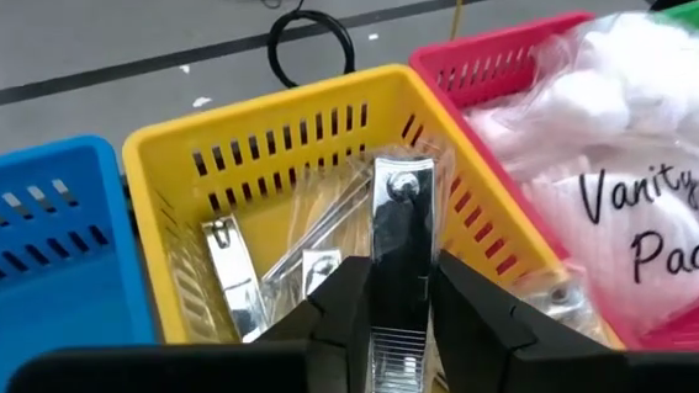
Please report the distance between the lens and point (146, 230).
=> 118 millimetres
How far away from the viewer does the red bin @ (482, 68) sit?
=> 189 millimetres
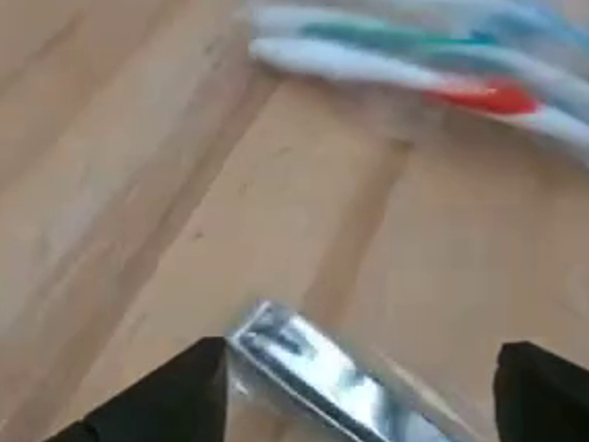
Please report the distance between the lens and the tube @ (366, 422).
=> 143 millimetres
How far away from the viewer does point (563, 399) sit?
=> 81 millimetres
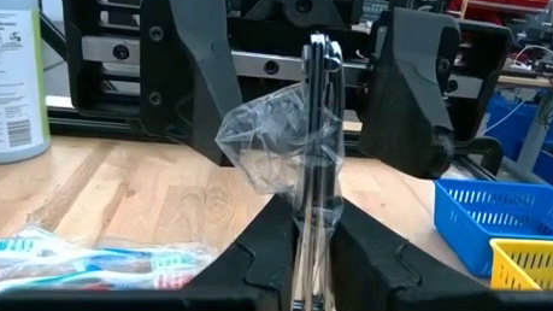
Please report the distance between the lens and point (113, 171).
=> 478 millimetres
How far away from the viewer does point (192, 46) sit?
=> 118 millimetres
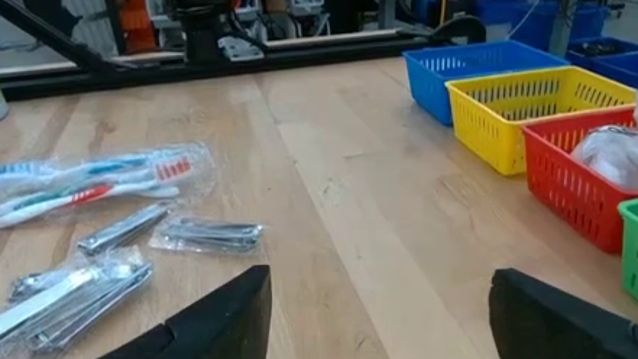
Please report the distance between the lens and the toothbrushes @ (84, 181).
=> 388 millimetres
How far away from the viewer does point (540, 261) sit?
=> 304 millimetres
